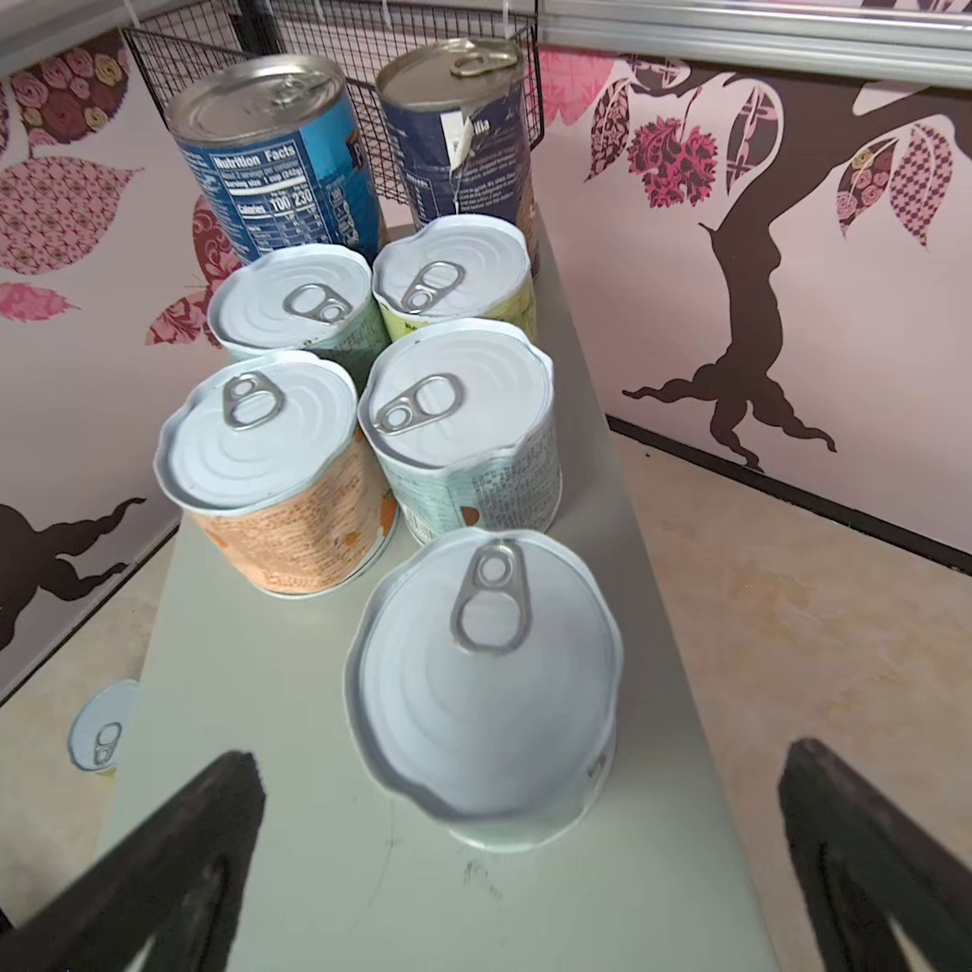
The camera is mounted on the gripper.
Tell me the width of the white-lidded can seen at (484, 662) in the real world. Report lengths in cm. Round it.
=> ~7 centimeters
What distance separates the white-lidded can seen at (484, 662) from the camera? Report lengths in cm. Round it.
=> ~15 centimeters
